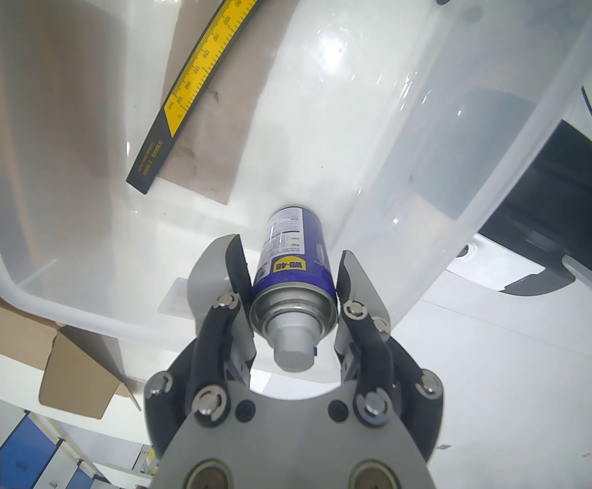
What's the z-distance of point (229, 47) from the camera in millimeters? Roughly is fine. Answer: 120
From this vantage point, how far off is point (447, 326) in millimeters? Roughly is fine. Answer: 1214
Which sits closer to the camera, point (418, 289) or point (173, 26), in this frame? Answer: point (418, 289)
Which is more close to camera, point (516, 144) or point (404, 139)? Answer: point (516, 144)
Would you say point (457, 445) sits under 4000 millimeters away from the camera? Yes or no? Answer: Yes.
Estimate the distance that separates point (516, 144) and point (229, 47). In millimeters, please. Roughly is fine. Answer: 146
